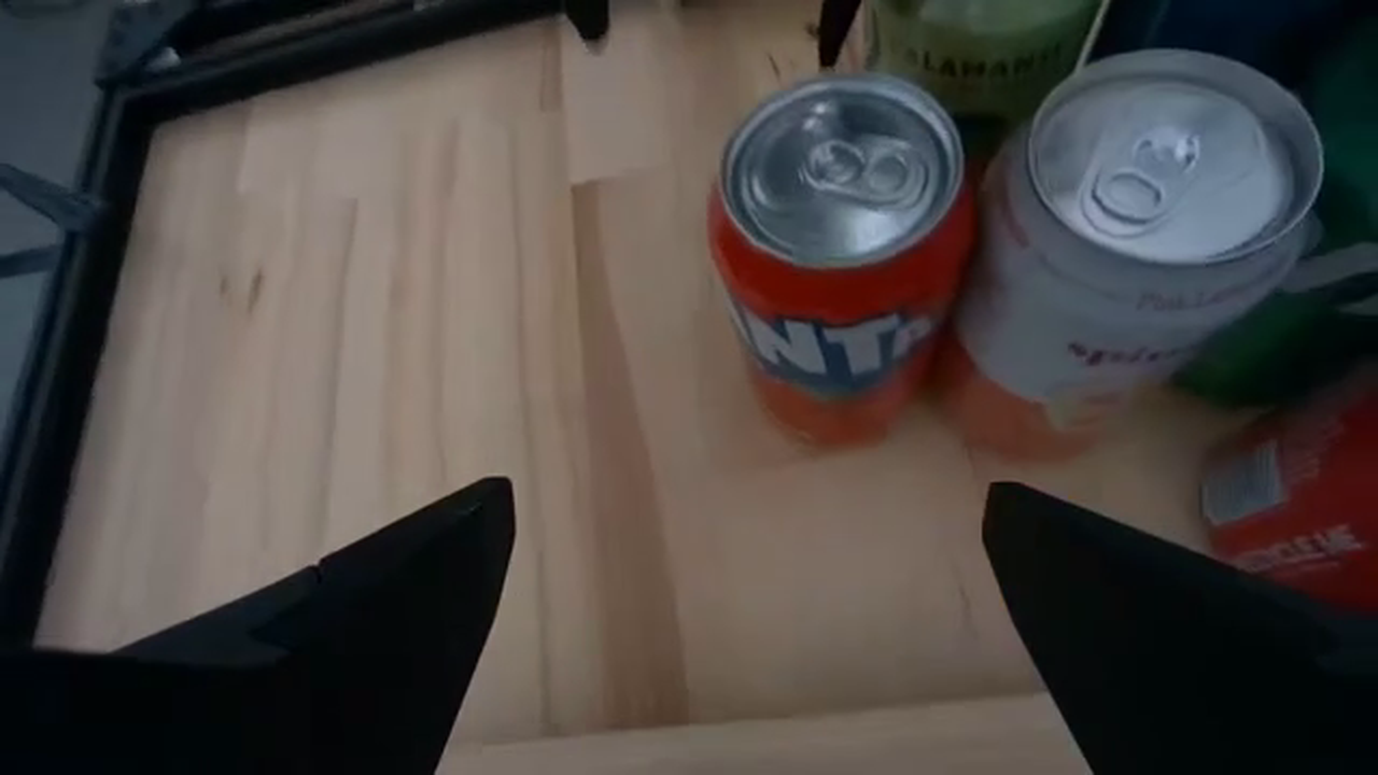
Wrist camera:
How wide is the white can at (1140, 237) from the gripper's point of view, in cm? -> 6.4 cm.
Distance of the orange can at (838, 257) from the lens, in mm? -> 150 mm.
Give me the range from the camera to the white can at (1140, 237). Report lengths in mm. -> 141 mm.
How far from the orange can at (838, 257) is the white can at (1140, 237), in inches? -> 2.4 in.
